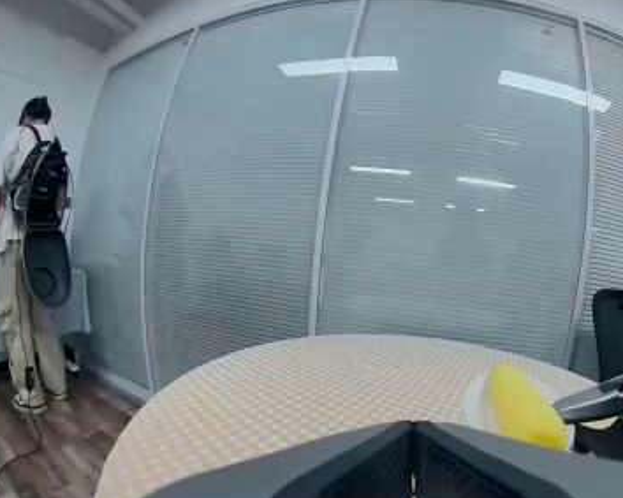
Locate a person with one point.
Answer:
(25, 252)

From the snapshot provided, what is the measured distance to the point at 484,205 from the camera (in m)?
0.869

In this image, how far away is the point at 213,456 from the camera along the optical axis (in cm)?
28.4

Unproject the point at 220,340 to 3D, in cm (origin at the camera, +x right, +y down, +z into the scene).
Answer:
(-46.3, 43.3, 130.5)

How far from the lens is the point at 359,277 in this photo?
3.434ft

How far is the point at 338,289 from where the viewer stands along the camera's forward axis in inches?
42.47

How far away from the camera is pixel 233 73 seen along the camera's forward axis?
139.6 cm

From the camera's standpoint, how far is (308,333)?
3.660ft

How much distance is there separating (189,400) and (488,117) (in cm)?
129.7

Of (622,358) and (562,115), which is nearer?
(622,358)

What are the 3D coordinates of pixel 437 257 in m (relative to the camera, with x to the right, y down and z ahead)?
(0.470, 0.024, 0.930)

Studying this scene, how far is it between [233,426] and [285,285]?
2.709 ft

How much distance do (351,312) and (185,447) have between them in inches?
32.54

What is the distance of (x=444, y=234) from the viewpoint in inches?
36.41

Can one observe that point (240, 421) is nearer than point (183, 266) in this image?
Yes

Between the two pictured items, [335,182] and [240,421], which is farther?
[335,182]

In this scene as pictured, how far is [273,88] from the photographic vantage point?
127.9 cm

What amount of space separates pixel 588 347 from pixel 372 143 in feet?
4.122
